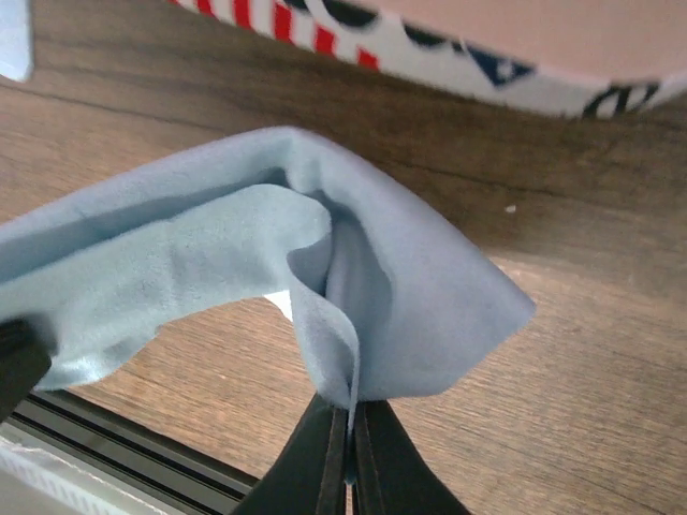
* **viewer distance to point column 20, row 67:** 158mm.
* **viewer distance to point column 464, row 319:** 73mm.
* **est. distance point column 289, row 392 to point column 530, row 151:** 133mm.
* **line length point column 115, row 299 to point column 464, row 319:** 69mm.
